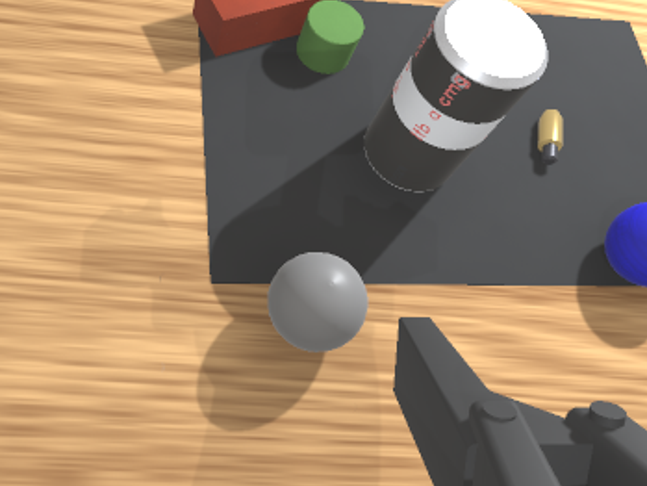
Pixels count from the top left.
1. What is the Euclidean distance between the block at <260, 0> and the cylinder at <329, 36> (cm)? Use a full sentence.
Taking depth into account, the block at <260, 0> and the cylinder at <329, 36> are 5.4 centimetres apart.
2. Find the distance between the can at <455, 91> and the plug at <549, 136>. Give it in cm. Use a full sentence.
The distance from the can at <455, 91> to the plug at <549, 136> is 15.8 centimetres.
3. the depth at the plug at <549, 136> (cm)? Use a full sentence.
Along the camera's viewing axis, the plug at <549, 136> is 51.3 centimetres out.
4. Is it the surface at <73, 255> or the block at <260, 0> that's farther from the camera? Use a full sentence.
Comparing the block at <260, 0> and the surface at <73, 255>, the more distant object is the block at <260, 0>.
